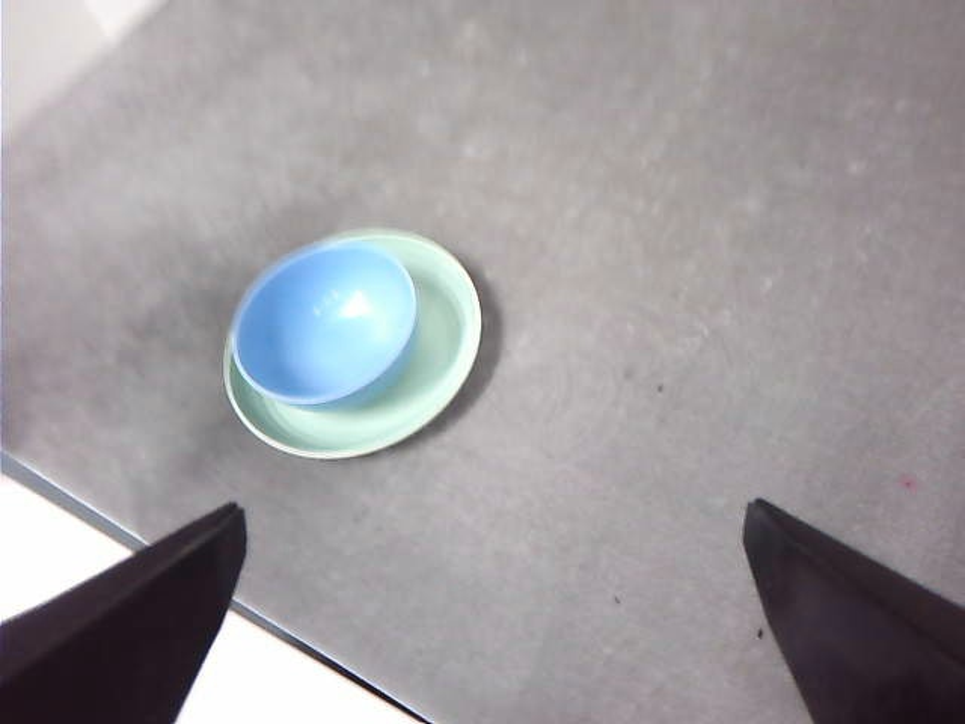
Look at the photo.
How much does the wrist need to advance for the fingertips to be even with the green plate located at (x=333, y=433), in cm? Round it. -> 34
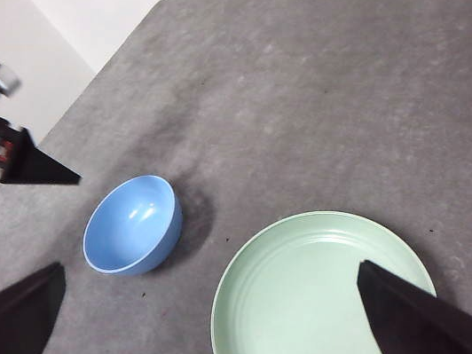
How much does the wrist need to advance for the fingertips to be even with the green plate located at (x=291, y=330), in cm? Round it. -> 19
